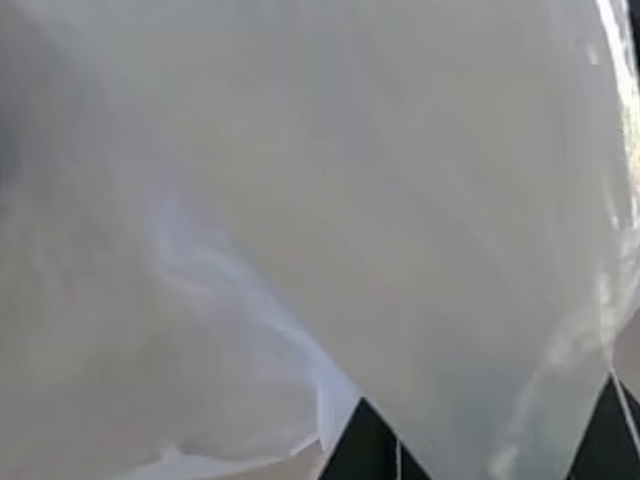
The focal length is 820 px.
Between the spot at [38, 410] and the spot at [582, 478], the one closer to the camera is the spot at [582, 478].
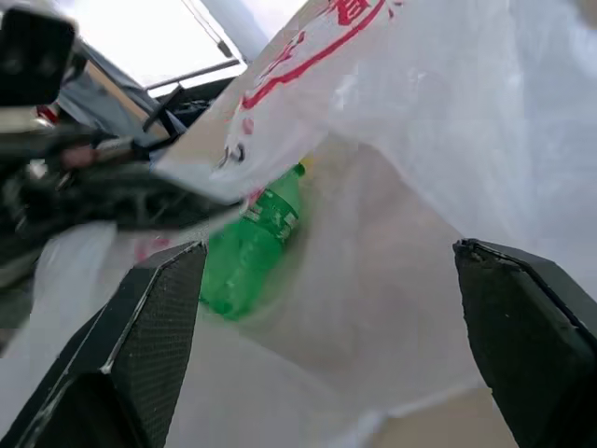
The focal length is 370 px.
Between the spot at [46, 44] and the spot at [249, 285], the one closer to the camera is the spot at [46, 44].
